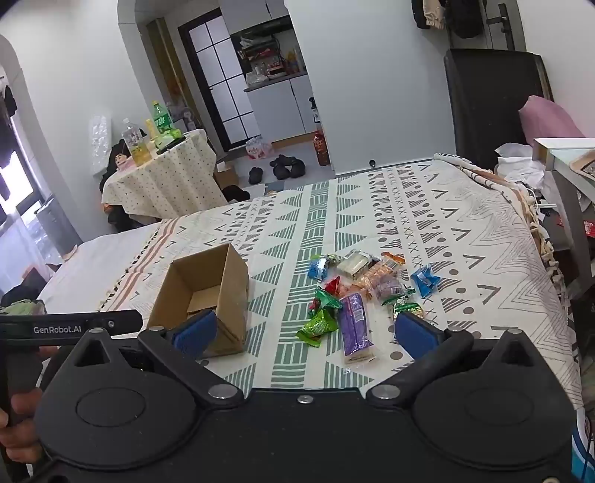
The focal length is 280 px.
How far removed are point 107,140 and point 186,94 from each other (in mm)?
1767

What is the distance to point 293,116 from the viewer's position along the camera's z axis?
263.2cm

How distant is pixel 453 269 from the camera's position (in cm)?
42.6

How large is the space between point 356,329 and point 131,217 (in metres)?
1.487

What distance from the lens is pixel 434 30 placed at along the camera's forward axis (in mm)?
1098

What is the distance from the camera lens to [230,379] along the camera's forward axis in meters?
0.391

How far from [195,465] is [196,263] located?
1.769 feet

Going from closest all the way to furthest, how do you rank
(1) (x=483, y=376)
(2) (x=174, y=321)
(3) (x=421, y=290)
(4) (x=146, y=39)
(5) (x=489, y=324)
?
(1) (x=483, y=376) → (5) (x=489, y=324) → (3) (x=421, y=290) → (2) (x=174, y=321) → (4) (x=146, y=39)

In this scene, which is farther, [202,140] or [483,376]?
[202,140]

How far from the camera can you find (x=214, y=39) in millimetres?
2495

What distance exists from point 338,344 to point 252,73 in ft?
9.992

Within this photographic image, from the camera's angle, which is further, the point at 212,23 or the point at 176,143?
the point at 212,23

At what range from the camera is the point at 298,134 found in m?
2.759

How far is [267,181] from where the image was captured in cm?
218.1

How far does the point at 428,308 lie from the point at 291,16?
5.296ft

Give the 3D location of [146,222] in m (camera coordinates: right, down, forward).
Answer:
(-0.926, -0.130, 1.431)

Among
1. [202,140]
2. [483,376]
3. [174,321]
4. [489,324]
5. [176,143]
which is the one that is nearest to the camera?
[483,376]

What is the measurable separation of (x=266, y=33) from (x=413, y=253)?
303.6 cm

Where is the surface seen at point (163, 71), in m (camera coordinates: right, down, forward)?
(-1.738, -2.122, 2.573)

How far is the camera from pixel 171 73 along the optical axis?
2.634 metres

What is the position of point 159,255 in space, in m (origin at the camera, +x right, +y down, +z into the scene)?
(-0.471, 0.035, 0.808)

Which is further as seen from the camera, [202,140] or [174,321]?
[202,140]

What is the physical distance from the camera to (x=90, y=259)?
0.973m
